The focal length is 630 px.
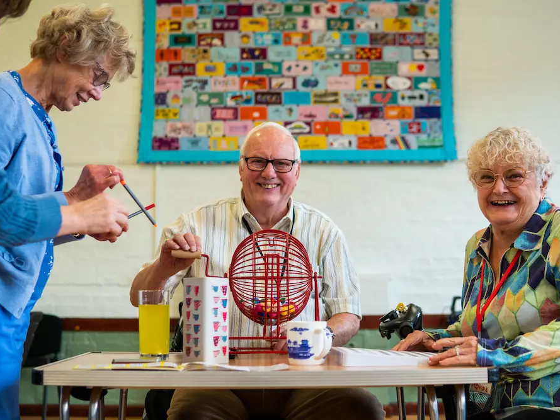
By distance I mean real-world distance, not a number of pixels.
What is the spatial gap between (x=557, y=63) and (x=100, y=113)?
3.19m

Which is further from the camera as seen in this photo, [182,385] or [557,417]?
[557,417]

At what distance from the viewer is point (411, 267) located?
14.0ft

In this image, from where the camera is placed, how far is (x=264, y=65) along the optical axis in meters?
4.32

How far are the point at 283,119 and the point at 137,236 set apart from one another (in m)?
1.27

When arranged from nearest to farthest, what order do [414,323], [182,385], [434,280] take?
[182,385]
[414,323]
[434,280]

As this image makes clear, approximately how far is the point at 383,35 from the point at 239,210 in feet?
8.12

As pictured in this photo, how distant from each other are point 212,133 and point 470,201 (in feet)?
5.97

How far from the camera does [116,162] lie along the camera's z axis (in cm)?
433

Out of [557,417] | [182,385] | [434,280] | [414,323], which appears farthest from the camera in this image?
[434,280]

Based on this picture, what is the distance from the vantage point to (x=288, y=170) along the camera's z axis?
7.59 feet

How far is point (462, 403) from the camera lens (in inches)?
55.5

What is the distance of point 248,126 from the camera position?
426 centimetres

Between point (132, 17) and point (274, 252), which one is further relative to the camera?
point (132, 17)

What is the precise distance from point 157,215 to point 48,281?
853mm

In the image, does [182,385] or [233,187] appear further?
[233,187]

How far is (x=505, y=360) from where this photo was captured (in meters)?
1.52

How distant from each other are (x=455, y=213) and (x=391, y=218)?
43 cm

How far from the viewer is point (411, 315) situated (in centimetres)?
211

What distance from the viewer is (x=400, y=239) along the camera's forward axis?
169 inches

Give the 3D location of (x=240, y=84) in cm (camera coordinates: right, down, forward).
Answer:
(-27, -86, 432)

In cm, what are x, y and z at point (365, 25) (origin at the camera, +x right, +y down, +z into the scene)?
(59, -127, 433)

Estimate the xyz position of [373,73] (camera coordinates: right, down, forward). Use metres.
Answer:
(0.64, -0.94, 4.31)
